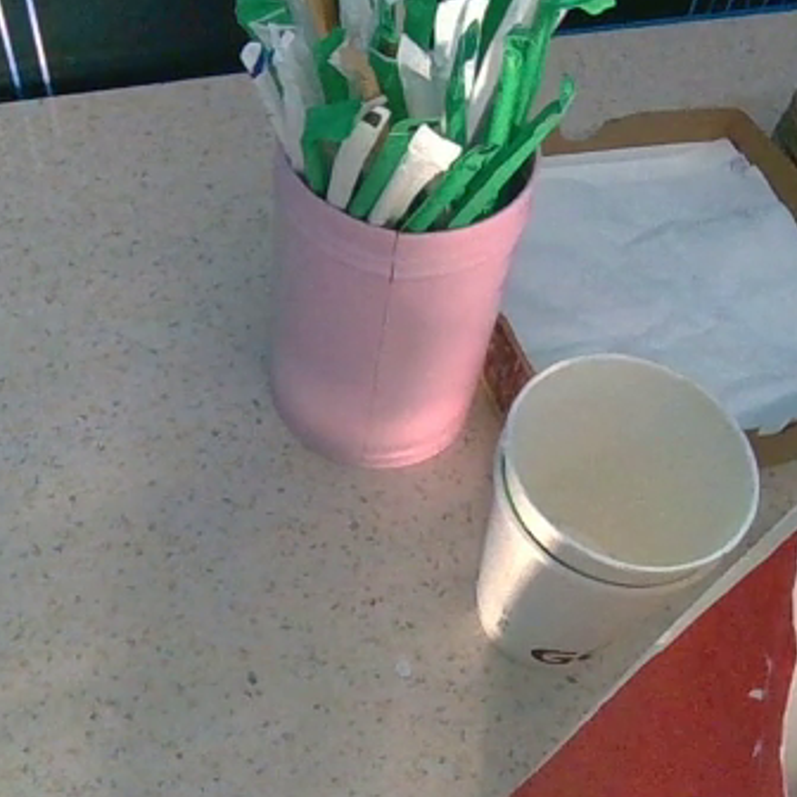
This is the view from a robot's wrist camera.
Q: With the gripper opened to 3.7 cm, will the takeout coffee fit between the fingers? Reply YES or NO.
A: NO
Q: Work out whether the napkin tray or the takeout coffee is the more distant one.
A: The napkin tray
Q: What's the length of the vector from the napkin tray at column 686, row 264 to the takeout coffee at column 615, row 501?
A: 18.5 cm
